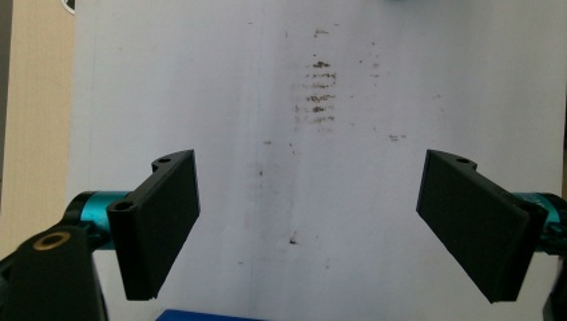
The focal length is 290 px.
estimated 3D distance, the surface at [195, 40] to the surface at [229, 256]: 23cm
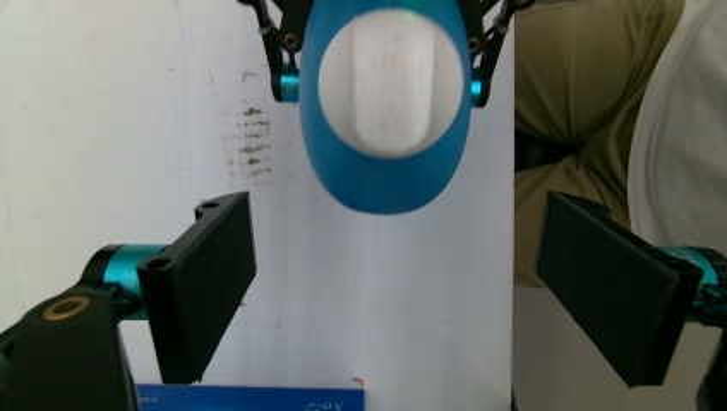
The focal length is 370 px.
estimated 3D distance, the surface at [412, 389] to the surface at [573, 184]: 33cm
